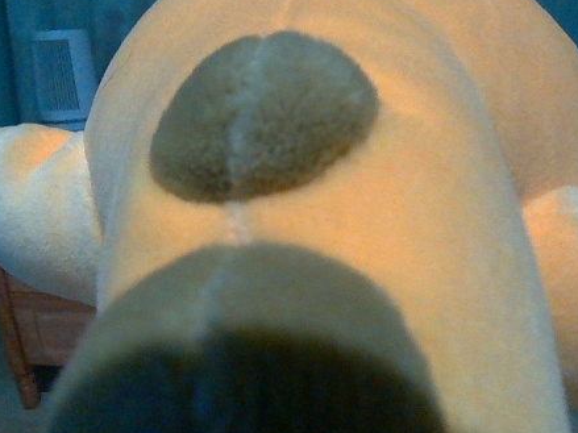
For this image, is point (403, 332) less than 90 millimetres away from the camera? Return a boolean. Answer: True
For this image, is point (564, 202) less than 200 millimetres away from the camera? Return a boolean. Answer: True
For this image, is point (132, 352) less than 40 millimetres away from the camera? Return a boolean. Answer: False
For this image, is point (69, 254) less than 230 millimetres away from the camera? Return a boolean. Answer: True
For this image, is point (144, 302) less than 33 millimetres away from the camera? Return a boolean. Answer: False
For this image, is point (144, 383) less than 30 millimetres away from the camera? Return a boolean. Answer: False
